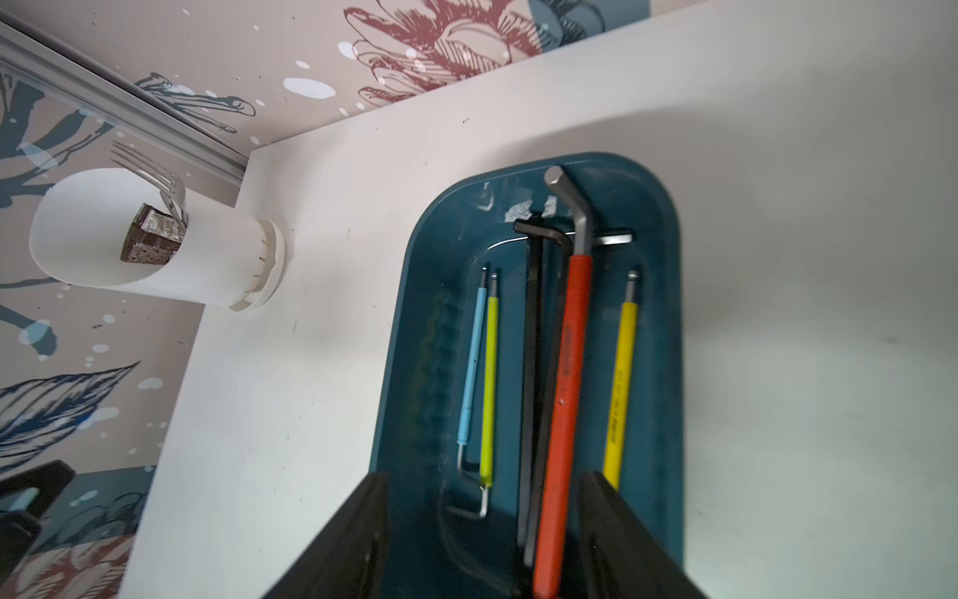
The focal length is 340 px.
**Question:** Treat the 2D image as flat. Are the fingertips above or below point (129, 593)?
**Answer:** above

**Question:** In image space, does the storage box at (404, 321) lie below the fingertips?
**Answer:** nope

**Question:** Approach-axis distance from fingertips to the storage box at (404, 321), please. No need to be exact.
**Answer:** 5 inches

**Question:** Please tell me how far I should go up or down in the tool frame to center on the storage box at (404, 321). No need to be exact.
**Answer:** down: 1 inch

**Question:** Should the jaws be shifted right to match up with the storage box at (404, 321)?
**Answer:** nope

